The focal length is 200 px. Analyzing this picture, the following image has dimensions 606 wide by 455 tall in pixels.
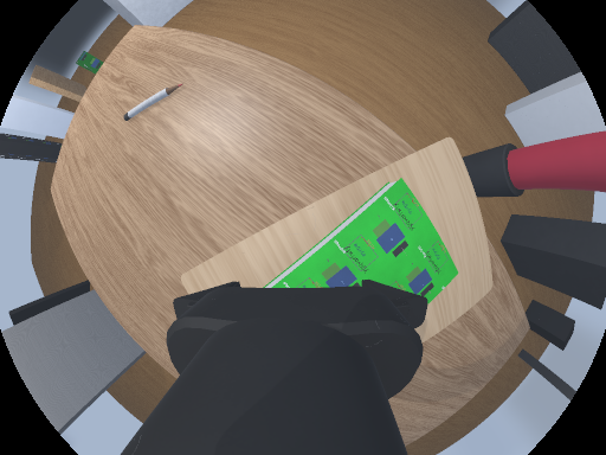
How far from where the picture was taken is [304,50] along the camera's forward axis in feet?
2.687

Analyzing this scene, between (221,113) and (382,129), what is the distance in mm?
204

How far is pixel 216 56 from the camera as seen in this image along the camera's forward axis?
0.665ft

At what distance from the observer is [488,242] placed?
214 mm

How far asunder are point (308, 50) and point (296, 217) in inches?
45.89

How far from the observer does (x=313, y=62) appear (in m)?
0.827

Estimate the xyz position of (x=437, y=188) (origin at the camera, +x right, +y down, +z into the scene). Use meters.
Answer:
(0.172, -0.049, 0.211)

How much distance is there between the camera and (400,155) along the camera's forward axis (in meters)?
0.210

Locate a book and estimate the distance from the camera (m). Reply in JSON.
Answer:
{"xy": [378, 249], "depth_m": 0.186}

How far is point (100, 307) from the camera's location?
0.792 meters

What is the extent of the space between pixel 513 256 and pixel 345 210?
5.135 feet

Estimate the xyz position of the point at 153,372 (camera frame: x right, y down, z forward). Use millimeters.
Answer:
(-1374, 1331, 1100)

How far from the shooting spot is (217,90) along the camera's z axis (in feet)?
0.687

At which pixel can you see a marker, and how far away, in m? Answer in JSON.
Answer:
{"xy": [150, 102], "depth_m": 0.203}

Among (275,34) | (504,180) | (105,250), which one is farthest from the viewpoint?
(275,34)

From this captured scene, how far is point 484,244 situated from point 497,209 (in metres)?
1.202

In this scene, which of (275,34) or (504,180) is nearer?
(504,180)

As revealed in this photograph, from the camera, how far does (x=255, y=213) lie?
0.733 ft

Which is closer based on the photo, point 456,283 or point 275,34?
point 456,283
